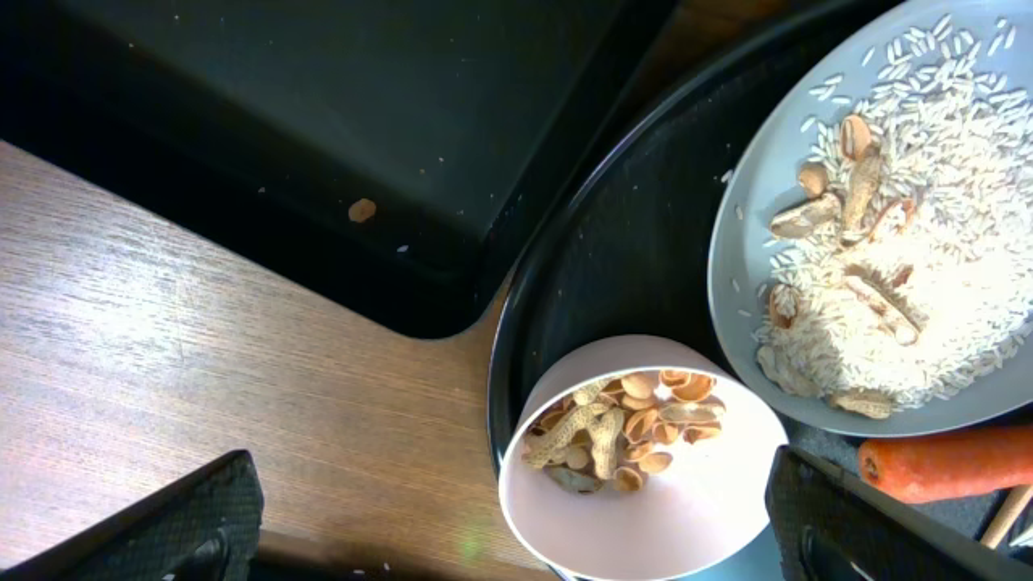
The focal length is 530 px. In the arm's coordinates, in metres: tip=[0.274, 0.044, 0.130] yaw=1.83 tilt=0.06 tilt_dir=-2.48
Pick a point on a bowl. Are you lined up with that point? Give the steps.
Bowl: at (662, 531)
Where the gripper would land: (520, 264)
Error right in the image ~ 0.072 m
Error up in the image ~ -0.139 m
Image right, in the arm's axes = (cos(yaw), sin(yaw)) = (cos(1.83), sin(1.83)) = (-0.256, 0.967)
Image up, in the arm's axes = (-sin(yaw), cos(yaw)) = (-0.967, -0.256)
Move = error right * image right + error up * image up = 0.072 * (-0.256, 0.967) + (-0.139) * (-0.967, -0.256) = (0.116, 0.105) m
Goal = tip + move = (0.274, 0.044) + (0.116, 0.105) = (0.390, 0.149) m
Length of the move = sqrt(0.116**2 + 0.105**2) = 0.156 m
Lined up (within 0.02 m)? 0.156 >= 0.02, so no
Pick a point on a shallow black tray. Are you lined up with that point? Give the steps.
Shallow black tray: at (610, 271)
Where the gripper would land: (520, 264)
Error right in the image ~ 0.040 m
Error up in the image ~ -0.014 m
Image right, in the arm's axes = (cos(yaw), sin(yaw)) = (cos(1.83), sin(1.83)) = (-0.256, 0.967)
Image up, in the arm's axes = (-sin(yaw), cos(yaw)) = (-0.967, -0.256)
Move = error right * image right + error up * image up = 0.040 * (-0.256, 0.967) + (-0.014) * (-0.967, -0.256) = (0.003, 0.042) m
Goal = tip + move = (0.274, 0.044) + (0.003, 0.042) = (0.277, 0.086) m
Length of the move = sqrt(0.003**2 + 0.042**2) = 0.042 m
Lined up (within 0.02 m)? 0.042 >= 0.02, so no
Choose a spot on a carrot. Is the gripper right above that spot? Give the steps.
Carrot: at (970, 462)
Where the gripper would land: (520, 264)
Error right in the image ~ 0.209 m
Error up in the image ~ -0.096 m
Image right, in the arm's axes = (cos(yaw), sin(yaw)) = (cos(1.83), sin(1.83)) = (-0.256, 0.967)
Image up, in the arm's axes = (-sin(yaw), cos(yaw)) = (-0.967, -0.256)
Move = error right * image right + error up * image up = 0.209 * (-0.256, 0.967) + (-0.096) * (-0.967, -0.256) = (0.039, 0.227) m
Goal = tip + move = (0.274, 0.044) + (0.039, 0.227) = (0.313, 0.271) m
Length of the move = sqrt(0.039**2 + 0.227**2) = 0.230 m
Lined up (within 0.02 m)? 0.230 >= 0.02, so no
